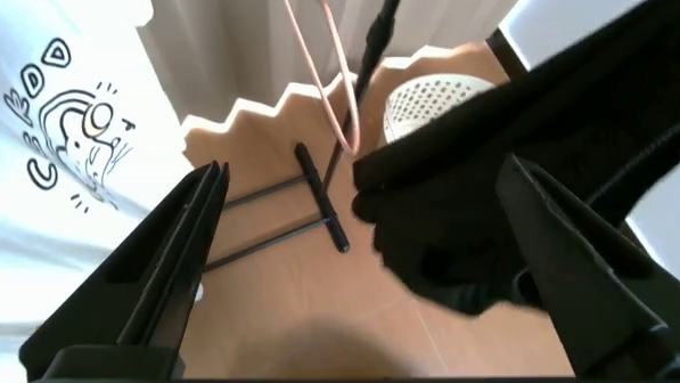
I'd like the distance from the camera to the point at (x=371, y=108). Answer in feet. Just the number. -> 4.7
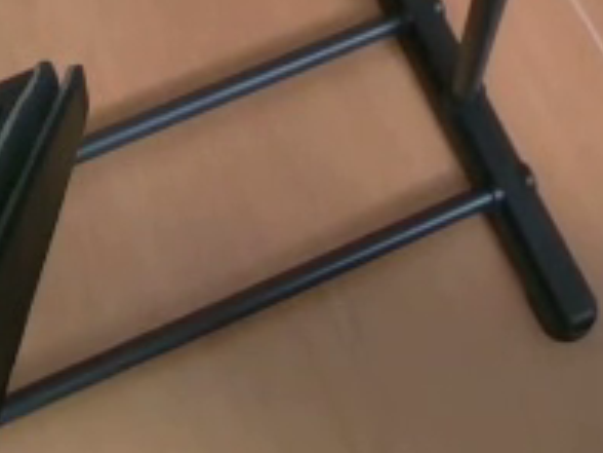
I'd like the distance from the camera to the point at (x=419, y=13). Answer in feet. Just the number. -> 2.6
